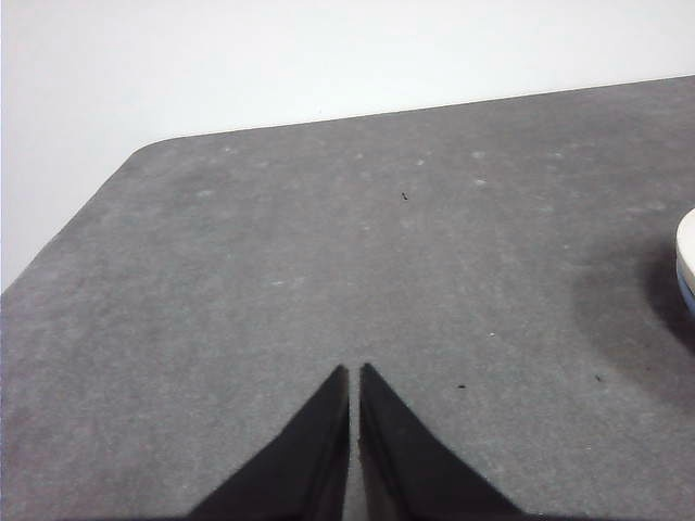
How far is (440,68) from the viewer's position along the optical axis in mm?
670

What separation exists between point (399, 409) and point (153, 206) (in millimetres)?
486

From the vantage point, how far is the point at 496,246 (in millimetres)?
386

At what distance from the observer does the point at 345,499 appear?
0.731 feet

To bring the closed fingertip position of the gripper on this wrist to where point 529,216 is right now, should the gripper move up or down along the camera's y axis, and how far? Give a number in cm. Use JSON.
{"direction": "up", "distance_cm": 6.8}

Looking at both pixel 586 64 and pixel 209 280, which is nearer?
pixel 209 280

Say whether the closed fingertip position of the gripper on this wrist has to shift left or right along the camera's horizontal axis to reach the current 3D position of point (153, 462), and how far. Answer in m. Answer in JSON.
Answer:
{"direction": "left", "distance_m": 0.103}

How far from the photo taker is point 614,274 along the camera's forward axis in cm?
34.1

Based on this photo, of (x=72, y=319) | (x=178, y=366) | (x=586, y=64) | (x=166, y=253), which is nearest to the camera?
(x=178, y=366)

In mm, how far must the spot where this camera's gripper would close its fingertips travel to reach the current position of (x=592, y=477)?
157

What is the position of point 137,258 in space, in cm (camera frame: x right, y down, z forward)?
(-18.9, -0.2, 43.0)

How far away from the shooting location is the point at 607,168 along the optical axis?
18.88 inches

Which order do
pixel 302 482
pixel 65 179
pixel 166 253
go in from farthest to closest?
pixel 65 179 → pixel 166 253 → pixel 302 482

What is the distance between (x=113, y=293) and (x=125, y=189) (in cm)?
23.3

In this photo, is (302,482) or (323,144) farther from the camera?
(323,144)

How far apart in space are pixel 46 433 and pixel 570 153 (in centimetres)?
51.1

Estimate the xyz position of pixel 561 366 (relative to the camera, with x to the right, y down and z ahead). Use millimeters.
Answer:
(115, 59, 277)

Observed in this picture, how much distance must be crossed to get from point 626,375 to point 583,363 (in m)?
0.021

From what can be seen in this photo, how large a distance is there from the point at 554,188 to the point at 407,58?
1.015 ft

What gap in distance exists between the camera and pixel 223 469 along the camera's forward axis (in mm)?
243

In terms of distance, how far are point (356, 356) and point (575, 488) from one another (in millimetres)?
133

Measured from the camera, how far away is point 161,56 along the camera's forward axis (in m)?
0.648

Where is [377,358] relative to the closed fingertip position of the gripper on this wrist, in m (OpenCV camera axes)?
(0.012, 0.029, 0.173)

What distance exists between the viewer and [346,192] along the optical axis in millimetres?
500

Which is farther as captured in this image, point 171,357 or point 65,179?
point 65,179

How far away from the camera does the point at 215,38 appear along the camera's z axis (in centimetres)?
63.9

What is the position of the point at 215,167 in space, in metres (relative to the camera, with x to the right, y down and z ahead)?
(-0.171, -0.115, 0.605)
